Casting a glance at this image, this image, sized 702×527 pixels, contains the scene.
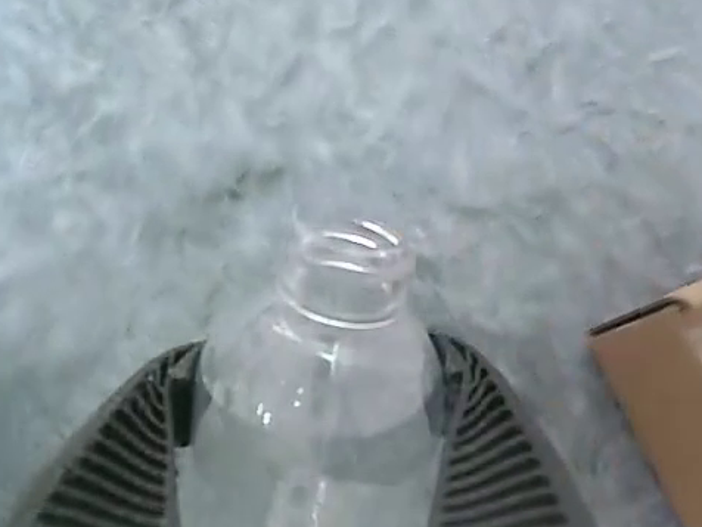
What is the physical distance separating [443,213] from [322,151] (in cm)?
4.8

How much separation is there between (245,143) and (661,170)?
15.9cm

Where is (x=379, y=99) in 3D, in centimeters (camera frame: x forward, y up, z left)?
(24.6, 6.1, -1.1)

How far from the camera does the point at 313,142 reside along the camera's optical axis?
0.237m

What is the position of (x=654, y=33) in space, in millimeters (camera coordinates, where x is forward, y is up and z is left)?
(279, 96, -127)

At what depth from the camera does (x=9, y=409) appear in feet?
0.639

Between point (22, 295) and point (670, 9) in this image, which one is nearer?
point (22, 295)

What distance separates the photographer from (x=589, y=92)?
0.264 m

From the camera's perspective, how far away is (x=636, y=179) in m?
0.254

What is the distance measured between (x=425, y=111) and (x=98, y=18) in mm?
124

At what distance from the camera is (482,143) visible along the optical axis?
0.248 meters

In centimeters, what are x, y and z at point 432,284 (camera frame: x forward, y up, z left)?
(22.7, -0.7, -2.8)

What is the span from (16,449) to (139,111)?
115 mm

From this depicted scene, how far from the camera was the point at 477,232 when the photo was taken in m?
0.236

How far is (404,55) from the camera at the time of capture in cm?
25.5

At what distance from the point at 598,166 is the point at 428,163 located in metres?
0.067

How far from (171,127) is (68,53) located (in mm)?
46

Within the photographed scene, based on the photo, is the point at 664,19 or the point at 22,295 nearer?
the point at 22,295

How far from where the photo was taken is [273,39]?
247 millimetres

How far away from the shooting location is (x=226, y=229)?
0.221 meters
